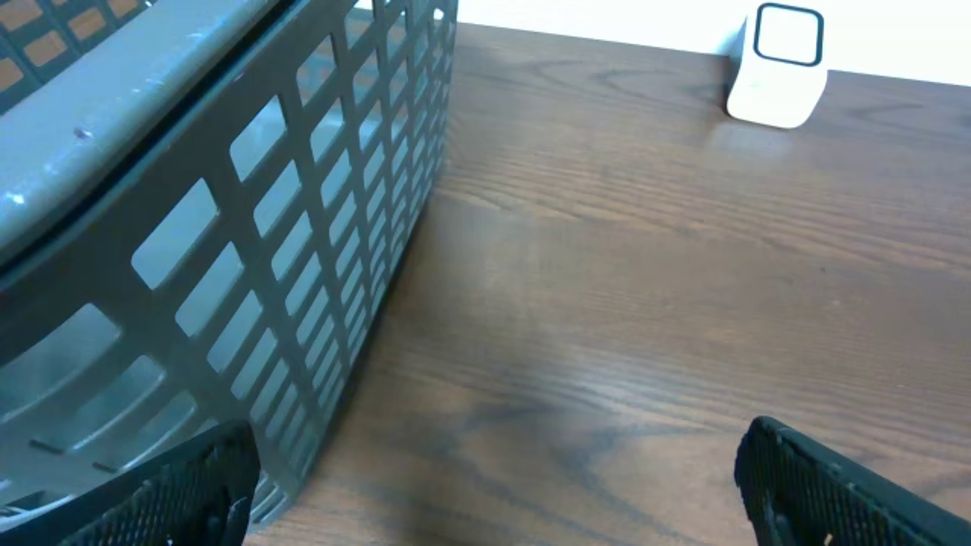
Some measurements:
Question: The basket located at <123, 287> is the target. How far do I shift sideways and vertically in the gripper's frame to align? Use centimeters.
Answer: left by 7.7 and up by 2.3

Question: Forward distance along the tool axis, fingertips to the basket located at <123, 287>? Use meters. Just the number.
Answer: 0.022

